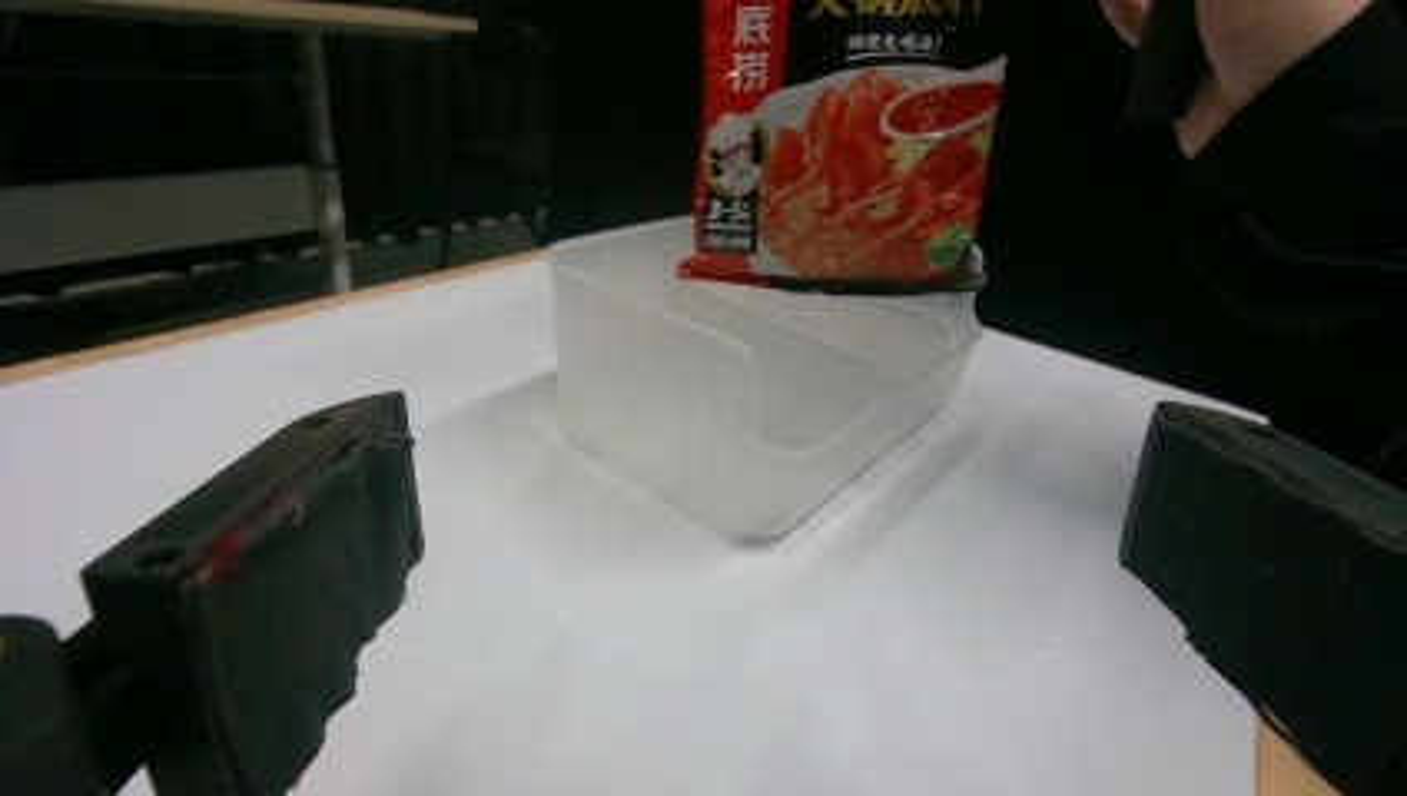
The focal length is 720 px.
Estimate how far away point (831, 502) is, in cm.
34.0
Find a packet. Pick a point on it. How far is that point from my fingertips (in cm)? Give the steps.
Where the fingertips would meet: pixel (765, 446), depth ≈ 11.4 cm
Packet: pixel (851, 84), depth ≈ 33.3 cm
Forward = object depth - fingertip depth = 33.3 - 11.4 = 21.9 cm
Right of the fingertips ≈ 5.8 cm
Down from the fingertips ≈ -15.3 cm
Total distance = sqrt(forward^2 + right^2 + down^2) = sqrt(21.9^2 + 5.8^2 + (-15.3)^2) = 27.3 cm
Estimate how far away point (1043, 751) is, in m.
0.232
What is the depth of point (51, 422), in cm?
31.8
